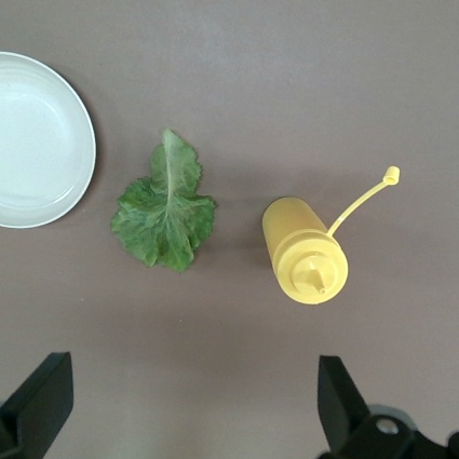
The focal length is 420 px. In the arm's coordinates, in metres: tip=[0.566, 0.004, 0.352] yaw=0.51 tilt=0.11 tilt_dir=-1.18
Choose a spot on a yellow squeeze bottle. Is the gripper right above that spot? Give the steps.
Yellow squeeze bottle: pixel (307, 257)
Spot straight below the gripper: (219, 197)
Offset right in the picture ≈ 0.077 m
Offset up in the picture ≈ -0.019 m
Picture right, in the arm's axes = (cos(yaw), sin(yaw)) = (cos(0.51), sin(0.51)) = (0.873, 0.488)
Picture up, in the arm's axes = (-sin(yaw), cos(yaw)) = (-0.488, 0.873)
Move = offset right · picture right + offset up · picture up = 0.077 · (0.873, 0.488) + (-0.019) · (-0.488, 0.873) = (0.076, 0.021) m
Goal = tip + move = (0.566, 0.004) + (0.076, 0.021) = (0.642, 0.025) m
Distance to move = √(0.076² + 0.021²) = 0.079 m
Lined up (within 0.02 m)? 0.079 ≥ 0.02, so no
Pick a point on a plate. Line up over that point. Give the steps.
Plate: pixel (10, 136)
Spot straight below the gripper: (219, 197)
Offset right in the picture ≈ -0.245 m
Offset up in the picture ≈ 0.075 m
Picture right, in the arm's axes = (cos(yaw), sin(yaw)) = (cos(0.51), sin(0.51)) = (0.873, 0.488)
Picture up, in the arm's axes = (-sin(yaw), cos(yaw)) = (-0.488, 0.873)
Move = offset right · picture right + offset up · picture up = -0.245 · (0.873, 0.488) + 0.075 · (-0.488, 0.873) = (-0.250, -0.054) m
Goal = tip + move = (0.566, 0.004) + (-0.250, -0.054) = (0.316, -0.050) m
Distance to move = √((-0.250)² + (-0.054)²) = 0.256 m
Lined up already (within 0.02 m)? 0.256 ≥ 0.02, so no
